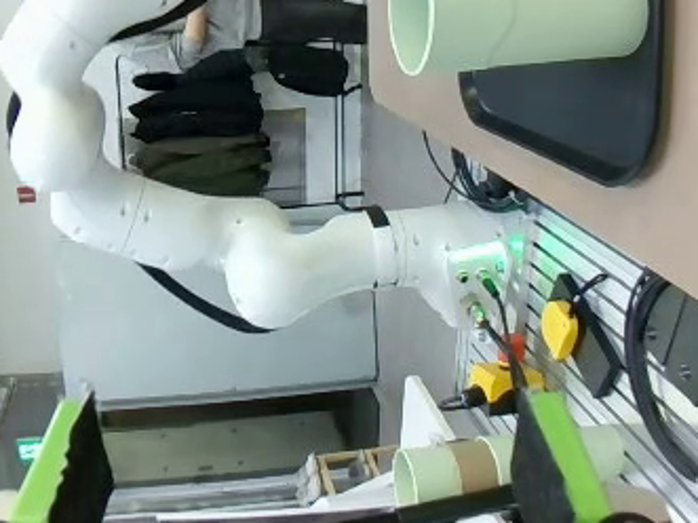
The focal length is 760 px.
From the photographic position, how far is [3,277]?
15.508 ft

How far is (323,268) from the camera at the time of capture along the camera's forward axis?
1.034 meters

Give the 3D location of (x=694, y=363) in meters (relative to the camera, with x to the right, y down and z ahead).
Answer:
(0.323, 0.099, 0.663)

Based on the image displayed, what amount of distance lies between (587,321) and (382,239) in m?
0.313

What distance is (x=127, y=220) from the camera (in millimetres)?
981

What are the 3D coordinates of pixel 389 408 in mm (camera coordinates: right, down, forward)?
(244, 876, 4521)

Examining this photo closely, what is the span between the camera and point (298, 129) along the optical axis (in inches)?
180.85

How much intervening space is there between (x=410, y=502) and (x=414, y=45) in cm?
49.3

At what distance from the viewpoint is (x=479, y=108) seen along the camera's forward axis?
0.751 m

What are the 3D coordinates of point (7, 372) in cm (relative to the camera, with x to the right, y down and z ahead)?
(-234.8, 80.5, 492.1)

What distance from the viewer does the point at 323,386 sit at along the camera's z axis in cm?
484.2

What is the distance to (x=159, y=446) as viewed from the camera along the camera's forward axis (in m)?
5.073

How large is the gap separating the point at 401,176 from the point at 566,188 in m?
3.428

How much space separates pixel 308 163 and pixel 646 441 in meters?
4.016

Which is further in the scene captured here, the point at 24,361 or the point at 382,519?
the point at 24,361

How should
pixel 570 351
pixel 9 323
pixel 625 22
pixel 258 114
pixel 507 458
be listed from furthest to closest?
pixel 9 323 → pixel 258 114 → pixel 570 351 → pixel 507 458 → pixel 625 22

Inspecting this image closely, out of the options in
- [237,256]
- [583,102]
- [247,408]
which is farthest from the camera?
[247,408]

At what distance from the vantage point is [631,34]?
1.537 feet

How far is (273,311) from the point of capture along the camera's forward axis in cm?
103.5

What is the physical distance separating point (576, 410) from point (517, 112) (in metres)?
0.415

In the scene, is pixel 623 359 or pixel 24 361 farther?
pixel 24 361

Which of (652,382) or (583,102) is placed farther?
(652,382)

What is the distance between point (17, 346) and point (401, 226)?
14.829 feet
